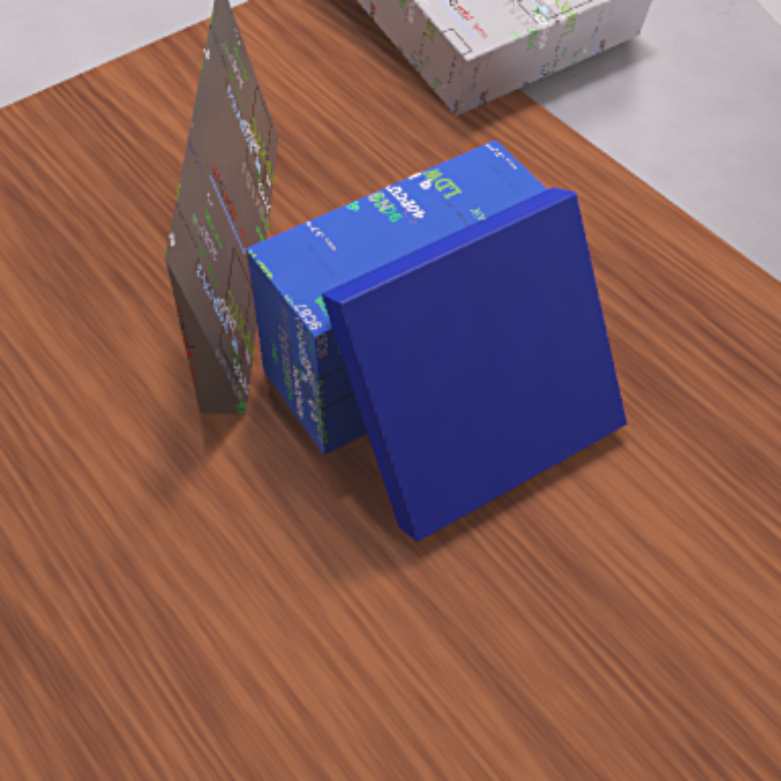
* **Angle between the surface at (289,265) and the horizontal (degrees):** 0
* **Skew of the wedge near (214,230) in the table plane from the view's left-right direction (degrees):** 89
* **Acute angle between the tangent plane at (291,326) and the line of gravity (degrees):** 1
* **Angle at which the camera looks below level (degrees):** 52
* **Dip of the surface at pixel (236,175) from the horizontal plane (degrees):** 78
